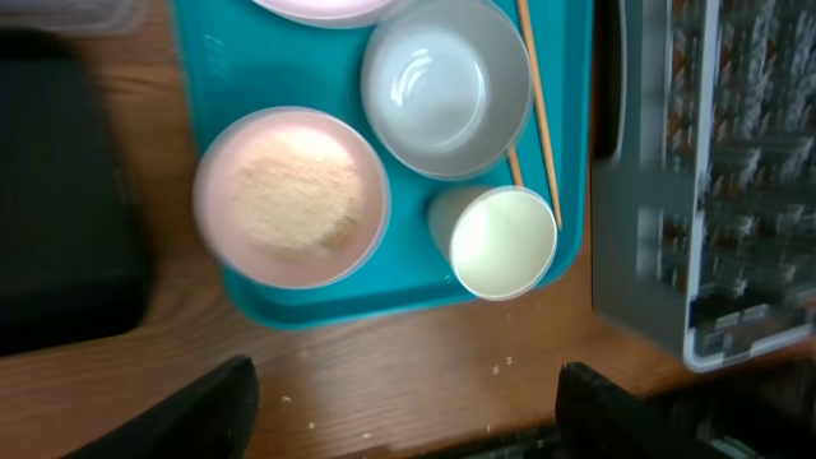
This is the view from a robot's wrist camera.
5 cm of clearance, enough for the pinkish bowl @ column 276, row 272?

no

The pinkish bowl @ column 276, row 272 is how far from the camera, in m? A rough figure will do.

It's 0.29 m away.

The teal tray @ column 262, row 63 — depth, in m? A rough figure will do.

That's 0.29 m.

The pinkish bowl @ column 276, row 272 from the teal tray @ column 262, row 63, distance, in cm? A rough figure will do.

Around 15 cm, point to point.

